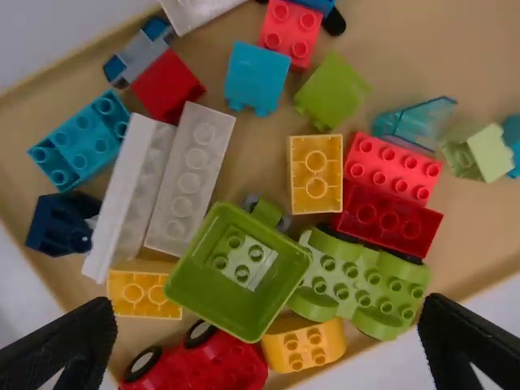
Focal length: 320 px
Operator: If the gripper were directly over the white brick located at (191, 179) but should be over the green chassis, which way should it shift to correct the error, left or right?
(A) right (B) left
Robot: A
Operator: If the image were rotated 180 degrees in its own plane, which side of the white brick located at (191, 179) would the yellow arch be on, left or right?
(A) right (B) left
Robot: B
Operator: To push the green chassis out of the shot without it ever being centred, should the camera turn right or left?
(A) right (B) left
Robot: B
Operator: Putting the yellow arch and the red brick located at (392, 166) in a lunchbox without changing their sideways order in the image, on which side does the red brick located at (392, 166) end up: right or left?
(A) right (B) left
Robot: A
